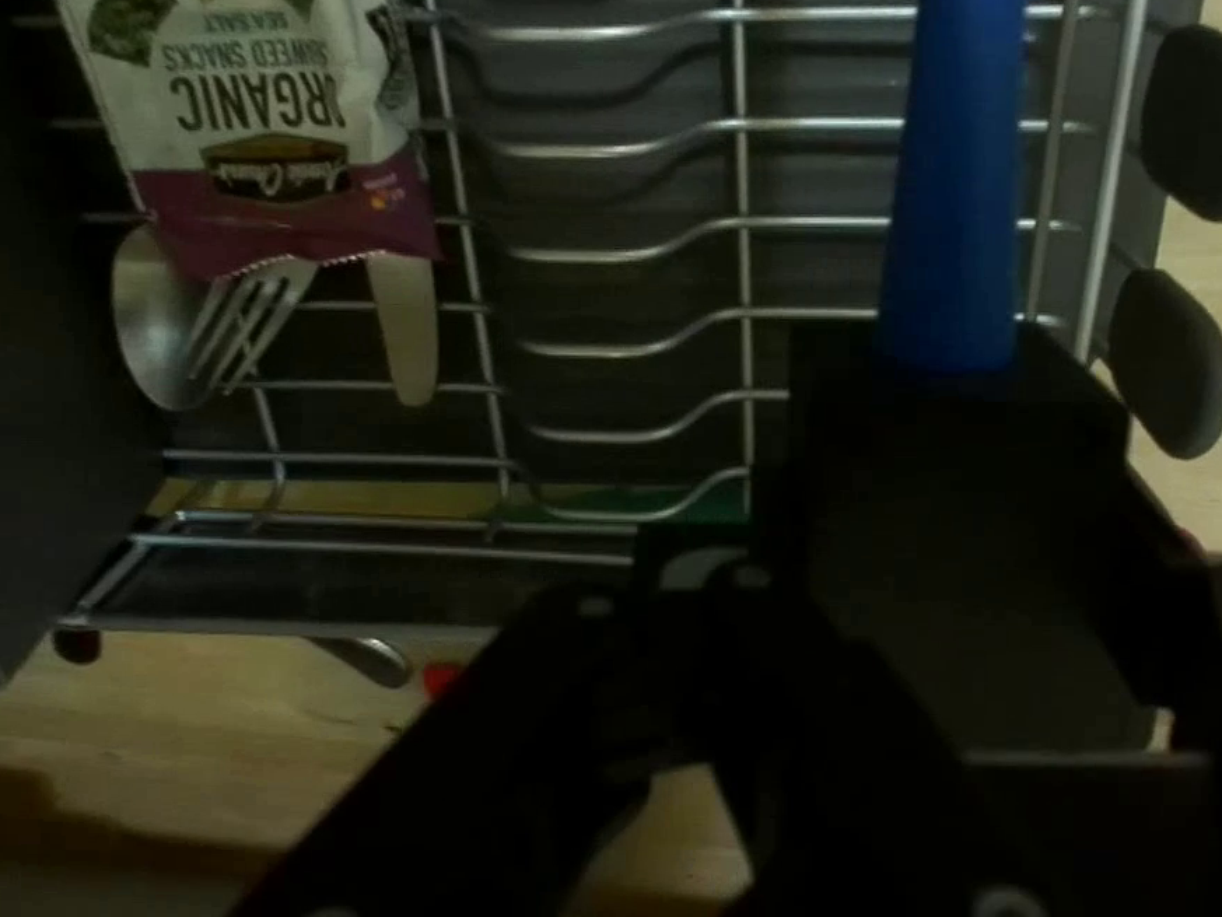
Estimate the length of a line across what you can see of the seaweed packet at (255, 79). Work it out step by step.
True span ≈ 8.6 cm
Endpoints: (97, 100), (409, 60)
Span in the image = √((409 − 97)² + (100 − 60)²) = 315 px
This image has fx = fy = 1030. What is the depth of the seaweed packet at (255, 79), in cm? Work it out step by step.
Distance from the camera = focal length × true span / span in the image = 1030 × 8.6 / 315 = 28.1 cm
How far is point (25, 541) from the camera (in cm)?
30.6
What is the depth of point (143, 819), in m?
0.56
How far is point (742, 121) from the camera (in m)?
0.32
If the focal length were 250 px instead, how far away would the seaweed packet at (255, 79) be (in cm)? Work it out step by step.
Distance from the camera = focal length × true span / span in the image = 250 × 8.6 / 315 = 6.8 cm
